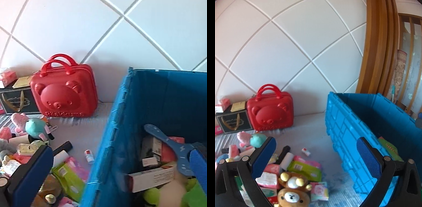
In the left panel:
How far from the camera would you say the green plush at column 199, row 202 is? 27.1cm.
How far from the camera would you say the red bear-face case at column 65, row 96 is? 71.1cm.
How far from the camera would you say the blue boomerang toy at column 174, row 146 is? 49.8cm.
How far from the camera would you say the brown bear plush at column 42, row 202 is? 39.4cm.
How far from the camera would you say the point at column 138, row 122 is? 48.4cm.
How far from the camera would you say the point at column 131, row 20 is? 64.4cm.
